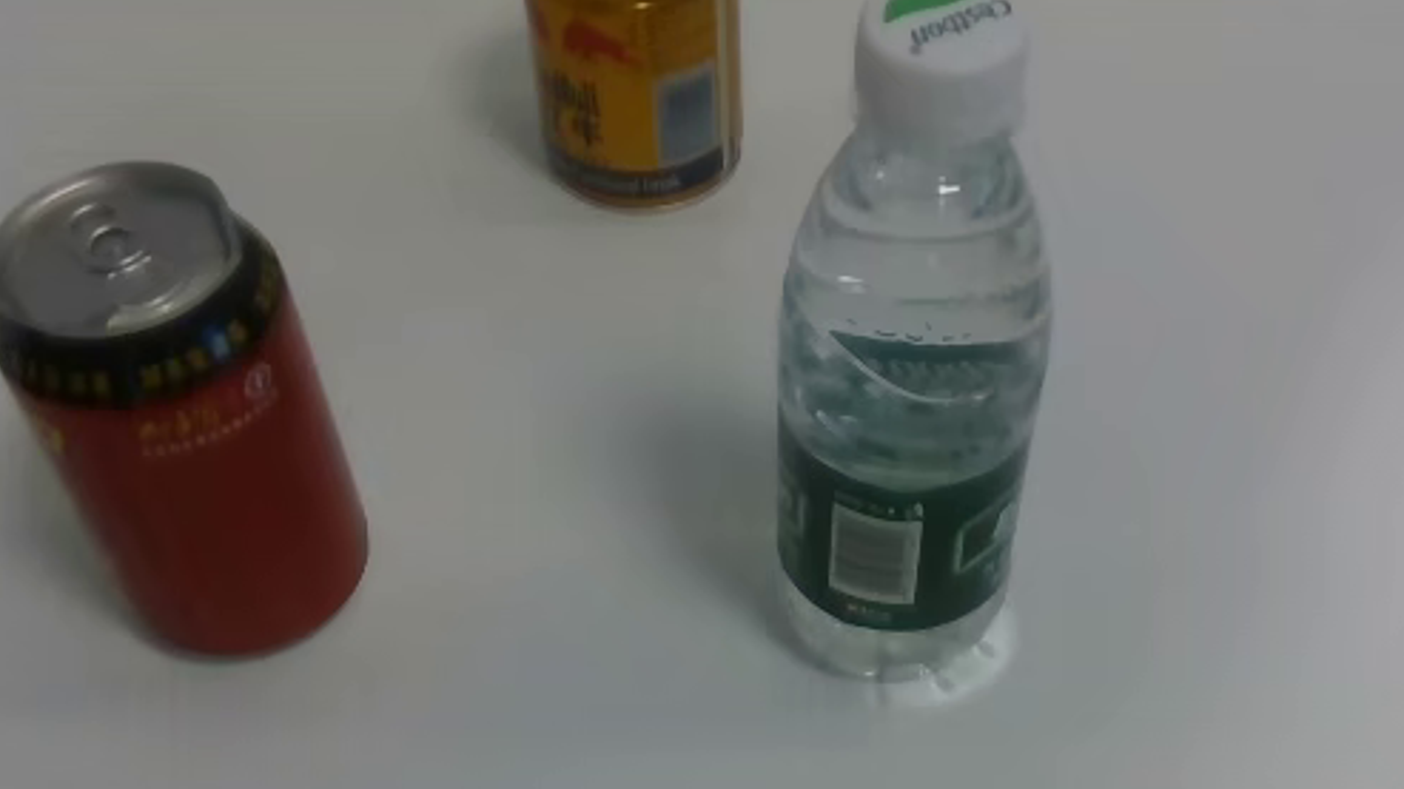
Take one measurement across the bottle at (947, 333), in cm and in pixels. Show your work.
Actual size ≈ 5.6 cm
Edges: (778, 323), (1045, 340)
Size in pixels = √((1045 − 778)² + (340 − 323)²) = 268 px
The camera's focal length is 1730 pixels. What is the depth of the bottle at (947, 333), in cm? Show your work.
Distance = focal length × actual size / size in pixels = 1730 × 5.6 / 268 = 36.1 cm
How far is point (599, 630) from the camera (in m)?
0.453
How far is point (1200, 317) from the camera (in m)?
0.525
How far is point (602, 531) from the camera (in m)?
0.474
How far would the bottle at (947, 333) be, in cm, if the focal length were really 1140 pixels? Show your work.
Distance = focal length × actual size / size in pixels = 1140 × 5.6 / 268 = 23.8 cm
